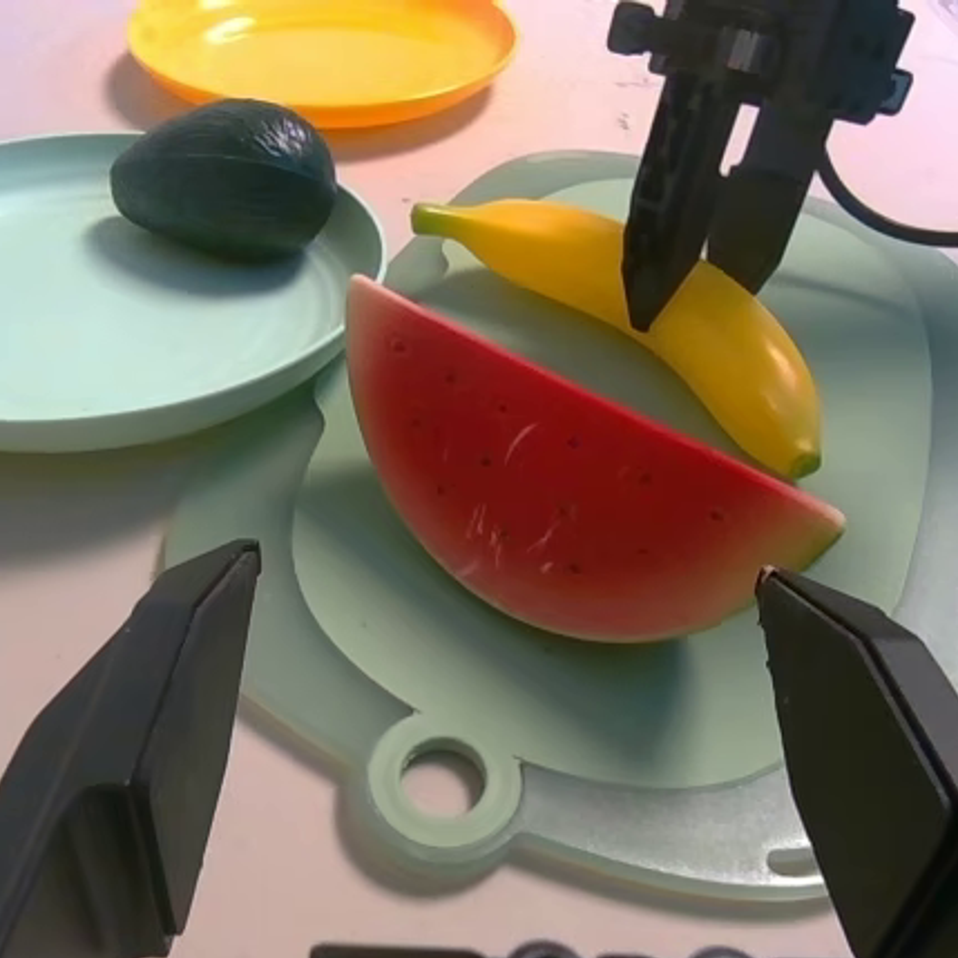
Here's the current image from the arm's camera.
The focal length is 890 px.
<question>Cutting the photo along a vertical line between the dark-green avocado and the watermelon, which half, right or left, would the watermelon end up in?
(A) left (B) right</question>
<answer>B</answer>
<question>With pixel columns counted from the left edge, is the dark-green avocado's column minus the centre column negative or positive?
(A) positive (B) negative</question>
<answer>B</answer>
<question>With y measured upward from the image's bottom edge, is the y of the watermelon greater than the y of the dark-green avocado?
(A) no (B) yes</question>
<answer>A</answer>
<question>After exchanging the positions of the dark-green avocado and the watermelon, would the camera see the watermelon as the more distant of the two?
(A) yes (B) no</question>
<answer>A</answer>
<question>With only the camera's flash lighting them and equally reflective surfaces, which should I tell someone will look dimmer, the dark-green avocado or the watermelon?
(A) the watermelon (B) the dark-green avocado</question>
<answer>B</answer>
